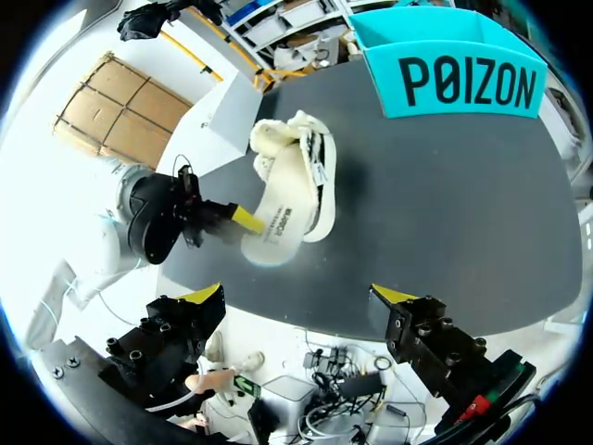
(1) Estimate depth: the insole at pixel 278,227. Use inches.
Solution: I'd estimate 9.1 in.
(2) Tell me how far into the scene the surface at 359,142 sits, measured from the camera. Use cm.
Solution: 33.0 cm or so.
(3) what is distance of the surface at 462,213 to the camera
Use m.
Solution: It's roughly 0.203 m from the lens.
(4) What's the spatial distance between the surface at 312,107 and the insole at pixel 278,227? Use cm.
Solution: ~36.0 cm
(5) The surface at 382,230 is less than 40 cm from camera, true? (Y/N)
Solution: Y
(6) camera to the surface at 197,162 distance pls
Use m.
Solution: Roughly 0.542 m from the viewpoint.
